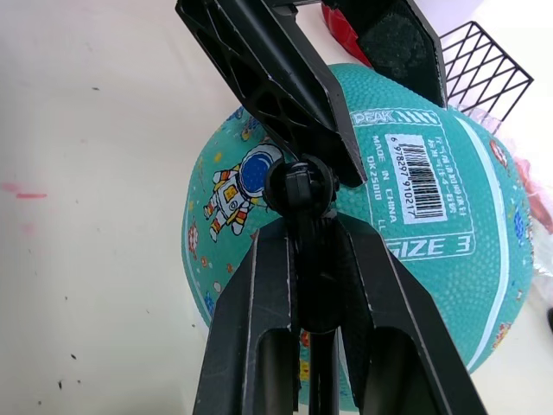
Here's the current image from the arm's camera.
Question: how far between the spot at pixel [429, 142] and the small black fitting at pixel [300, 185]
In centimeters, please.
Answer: 5.6

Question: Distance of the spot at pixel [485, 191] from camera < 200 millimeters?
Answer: Yes.

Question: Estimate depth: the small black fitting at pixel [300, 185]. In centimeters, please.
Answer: 8.7

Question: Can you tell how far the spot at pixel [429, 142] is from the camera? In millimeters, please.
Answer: 114

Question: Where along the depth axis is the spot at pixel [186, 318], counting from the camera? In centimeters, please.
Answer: 19.9

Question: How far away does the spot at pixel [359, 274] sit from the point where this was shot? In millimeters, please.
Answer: 67

